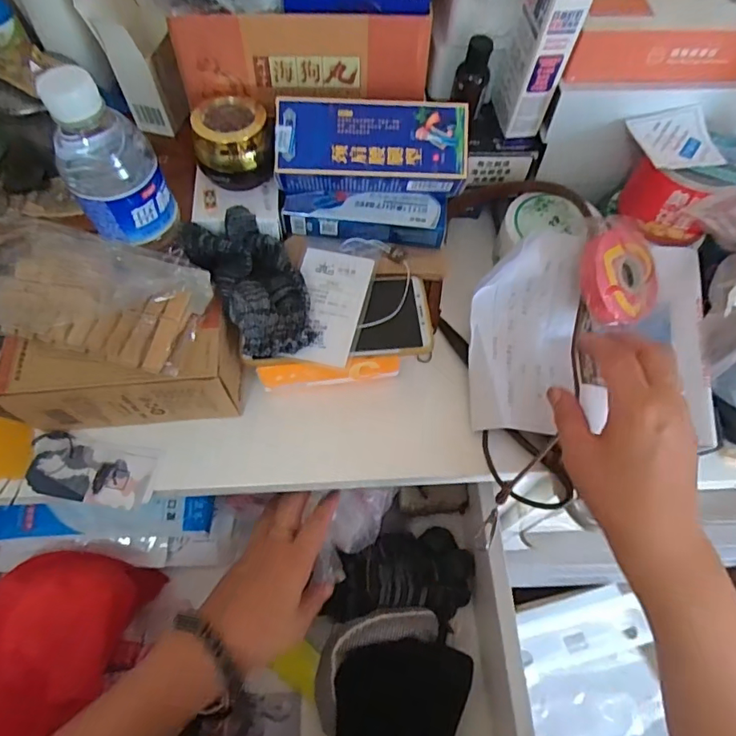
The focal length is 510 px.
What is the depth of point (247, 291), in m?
0.391
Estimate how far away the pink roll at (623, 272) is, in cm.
43.5
